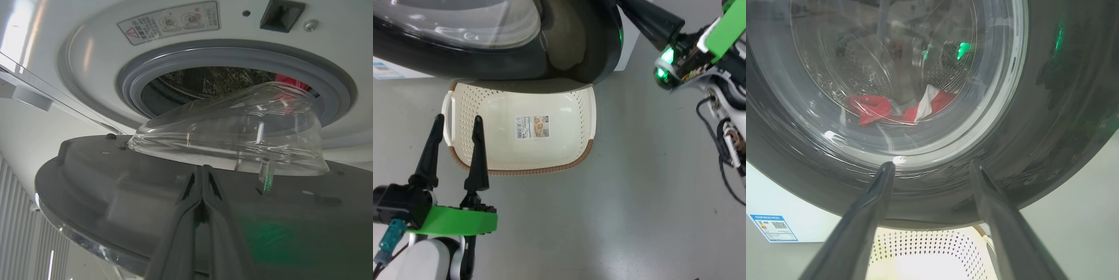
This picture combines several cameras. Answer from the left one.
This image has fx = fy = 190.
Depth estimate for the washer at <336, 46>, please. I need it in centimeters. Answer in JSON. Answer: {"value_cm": 12}
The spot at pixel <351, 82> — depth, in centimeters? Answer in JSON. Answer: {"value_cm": 15}
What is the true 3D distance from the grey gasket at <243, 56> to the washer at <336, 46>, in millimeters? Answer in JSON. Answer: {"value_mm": 62}
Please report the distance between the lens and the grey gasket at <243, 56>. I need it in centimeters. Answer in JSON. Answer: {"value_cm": 15}
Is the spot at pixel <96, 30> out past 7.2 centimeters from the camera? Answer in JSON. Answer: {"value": true}
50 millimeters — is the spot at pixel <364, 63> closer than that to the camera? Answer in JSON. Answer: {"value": false}
